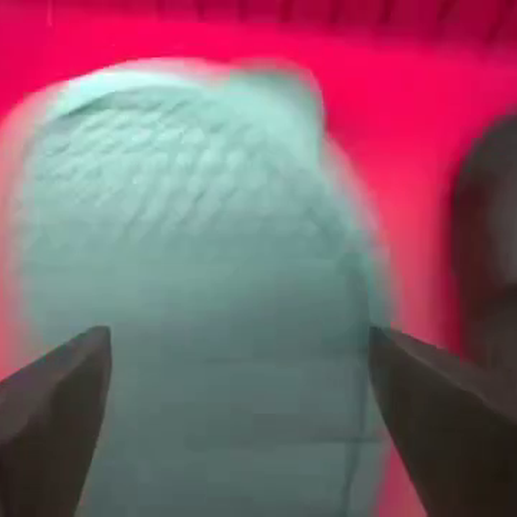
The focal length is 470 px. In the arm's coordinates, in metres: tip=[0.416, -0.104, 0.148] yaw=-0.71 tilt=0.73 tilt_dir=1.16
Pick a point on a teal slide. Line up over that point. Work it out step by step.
Teal slide: pixel (177, 246)
Where the gripper would land: (254, 346)
Gap right in the picture ≈ -0.016 m
Gap up in the picture ≈ 0.023 m
Picture right, in the arm's axes = (cos(yaw), sin(yaw)) = (cos(-0.71), sin(-0.71)) = (0.758, -0.652)
Picture up, in the arm's axes = (-sin(yaw), cos(yaw)) = (0.652, 0.758)
Move = gap right · picture right + gap up · picture up = -0.016 · (0.758, -0.652) + 0.023 · (0.652, 0.758) = (0.003, 0.028) m
Target = tip + move = (0.416, -0.104) + (0.003, 0.028) = (0.419, -0.076) m
Length of the move = √(0.003² + 0.028²) = 0.028 m
Lined up before the move (within 0.02 m)? 0.028 ≥ 0.02, so no
